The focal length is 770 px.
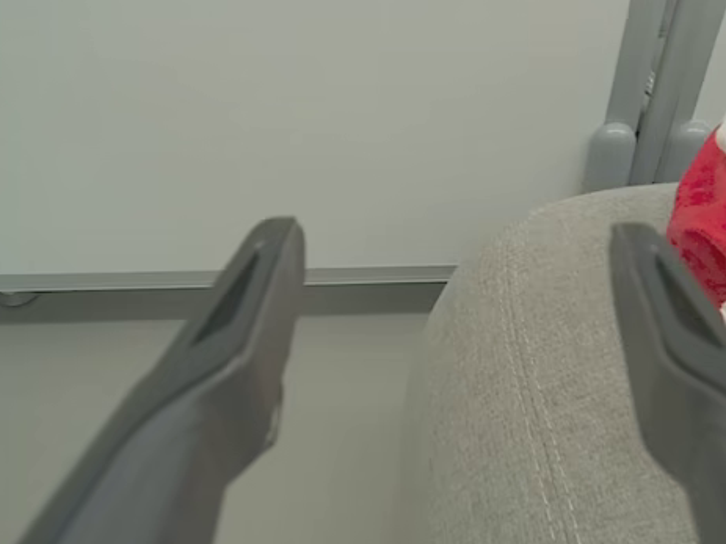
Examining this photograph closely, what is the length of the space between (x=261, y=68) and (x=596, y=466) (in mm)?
435

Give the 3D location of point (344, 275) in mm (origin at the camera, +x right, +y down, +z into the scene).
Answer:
(-16, 2, 748)

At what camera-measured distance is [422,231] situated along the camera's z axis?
0.71 metres

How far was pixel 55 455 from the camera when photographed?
678 mm

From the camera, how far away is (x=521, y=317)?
0.34 m

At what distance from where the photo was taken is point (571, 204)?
0.40 m

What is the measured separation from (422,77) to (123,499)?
57.1cm

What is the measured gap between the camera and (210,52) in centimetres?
59.3

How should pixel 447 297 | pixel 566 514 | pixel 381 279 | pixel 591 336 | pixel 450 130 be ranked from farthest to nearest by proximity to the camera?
pixel 381 279 → pixel 450 130 → pixel 447 297 → pixel 591 336 → pixel 566 514

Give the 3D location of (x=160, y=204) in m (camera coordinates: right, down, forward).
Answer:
(-0.175, -0.060, 0.685)

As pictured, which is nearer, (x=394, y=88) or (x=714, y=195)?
(x=714, y=195)

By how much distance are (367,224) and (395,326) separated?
12.9 cm

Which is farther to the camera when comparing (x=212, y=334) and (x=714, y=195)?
(x=714, y=195)

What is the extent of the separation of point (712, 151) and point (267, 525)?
1.510ft

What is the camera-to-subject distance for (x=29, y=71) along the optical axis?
1.961 feet

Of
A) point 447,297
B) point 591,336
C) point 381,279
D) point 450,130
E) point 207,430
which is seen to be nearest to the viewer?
point 207,430

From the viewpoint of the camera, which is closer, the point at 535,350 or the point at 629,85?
the point at 535,350

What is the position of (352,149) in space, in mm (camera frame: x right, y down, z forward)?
(-8, -105, 654)

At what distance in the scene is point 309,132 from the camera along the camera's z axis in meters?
0.64

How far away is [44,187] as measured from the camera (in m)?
0.67

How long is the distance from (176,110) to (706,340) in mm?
588

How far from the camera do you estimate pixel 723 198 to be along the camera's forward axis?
0.857 feet

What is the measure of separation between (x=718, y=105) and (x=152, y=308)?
581mm
